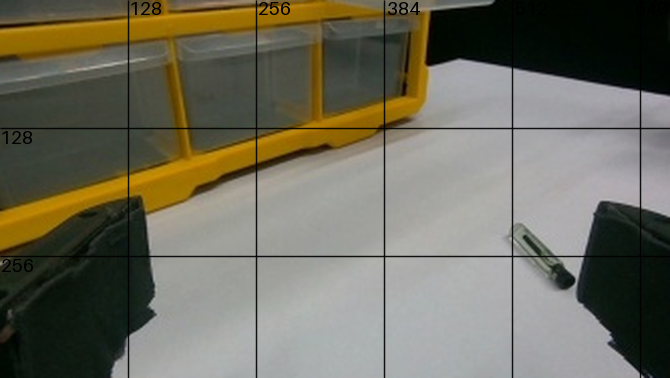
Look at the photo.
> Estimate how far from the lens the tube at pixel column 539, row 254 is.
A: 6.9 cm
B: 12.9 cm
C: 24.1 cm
C: 24.1 cm
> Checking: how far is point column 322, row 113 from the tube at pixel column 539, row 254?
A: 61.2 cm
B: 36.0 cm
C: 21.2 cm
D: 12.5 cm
C: 21.2 cm
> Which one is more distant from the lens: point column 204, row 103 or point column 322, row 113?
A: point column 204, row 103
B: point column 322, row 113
B: point column 322, row 113
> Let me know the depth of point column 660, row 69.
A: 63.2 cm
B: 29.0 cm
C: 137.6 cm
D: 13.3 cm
A: 63.2 cm
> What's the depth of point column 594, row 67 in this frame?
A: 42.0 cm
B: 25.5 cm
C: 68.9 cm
C: 68.9 cm
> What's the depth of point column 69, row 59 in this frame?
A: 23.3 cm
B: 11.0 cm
A: 23.3 cm
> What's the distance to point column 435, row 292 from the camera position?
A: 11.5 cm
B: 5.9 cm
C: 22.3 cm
C: 22.3 cm
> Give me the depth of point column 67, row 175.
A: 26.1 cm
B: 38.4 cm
A: 26.1 cm
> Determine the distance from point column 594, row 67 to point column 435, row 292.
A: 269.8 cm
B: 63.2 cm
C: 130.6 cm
B: 63.2 cm
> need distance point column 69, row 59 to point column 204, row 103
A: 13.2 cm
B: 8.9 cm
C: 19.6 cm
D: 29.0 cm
B: 8.9 cm
